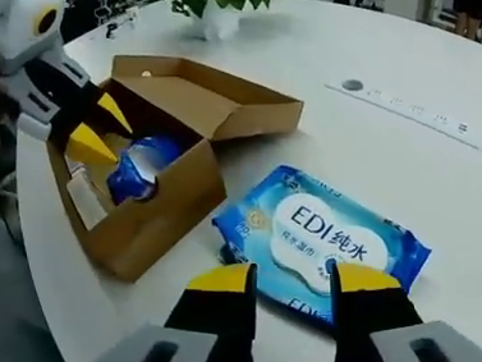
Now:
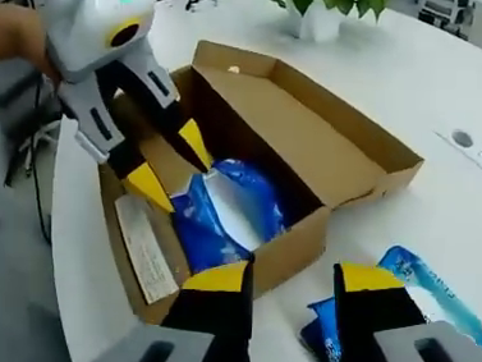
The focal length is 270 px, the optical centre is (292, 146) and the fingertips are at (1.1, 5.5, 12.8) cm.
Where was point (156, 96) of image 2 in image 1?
[74, 80]
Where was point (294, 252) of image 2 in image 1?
[192, 180]
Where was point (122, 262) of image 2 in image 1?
[72, 215]
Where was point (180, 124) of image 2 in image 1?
[98, 97]
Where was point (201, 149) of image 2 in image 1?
[118, 112]
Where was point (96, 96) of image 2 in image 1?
[30, 85]
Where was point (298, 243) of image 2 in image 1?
[191, 171]
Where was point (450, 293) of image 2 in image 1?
[336, 193]
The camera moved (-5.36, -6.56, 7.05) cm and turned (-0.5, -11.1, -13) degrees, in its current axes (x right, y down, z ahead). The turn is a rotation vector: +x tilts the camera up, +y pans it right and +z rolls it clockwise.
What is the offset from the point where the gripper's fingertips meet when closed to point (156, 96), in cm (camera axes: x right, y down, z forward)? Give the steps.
Match in image 1: (74, 80)
Lens distortion: too large to triangulate
Depth by eye ≈ 20.0 cm
Right of the camera ≈ -11.2 cm
Down from the camera ≈ -4.1 cm
Offset = (right, down, depth) − fingertips = (-11.2, -4.1, 20.0) − (1.1, 5.5, 12.8) = (-12.3, -9.6, 7.2) cm
Would closing now pinch that exact spot? no
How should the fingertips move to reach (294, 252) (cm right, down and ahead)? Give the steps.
Match in image 1: (192, 180)
Lens distortion: small
Corrected for the turn = (192, 180) rotated by (0.5, 11.1, 13) degrees = (243, 160)
Shift in y = 160 − 252 = -92 px
Pixels from centre = 160 − 146 = 14 px
Depth = (focal length × move down − pixels from centre × move ahead) ÷ shift = (270 × (-6.56) − 14 × 7.05) ÷ (-92) = (-1771.2 − 98.7) ÷ (-92) = -1869.9 ÷ (-92) = 20.3 cm
Right of the camera ≈ 0.2 cm
Down from the camera ≈ 8.5 cm
Offset = (right, down, depth) − fingertips = (0.2, 8.5, 20.3) − (1.1, 5.5, 12.8) = (-0.9, 3.0, 7.5) cm
Would closing now pinch that exact spot? no
